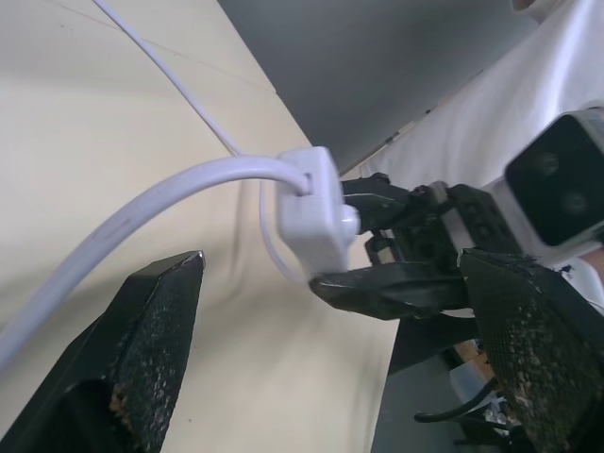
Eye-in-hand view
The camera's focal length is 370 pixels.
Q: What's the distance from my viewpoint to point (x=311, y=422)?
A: roughly 23.9 cm
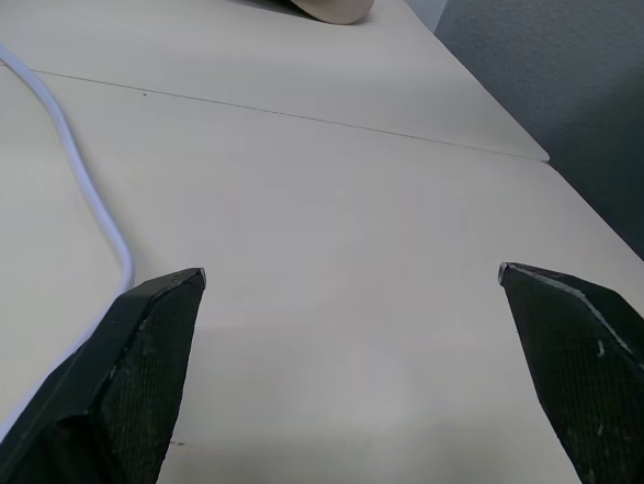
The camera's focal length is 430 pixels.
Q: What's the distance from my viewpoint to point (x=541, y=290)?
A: roughly 8.6 cm
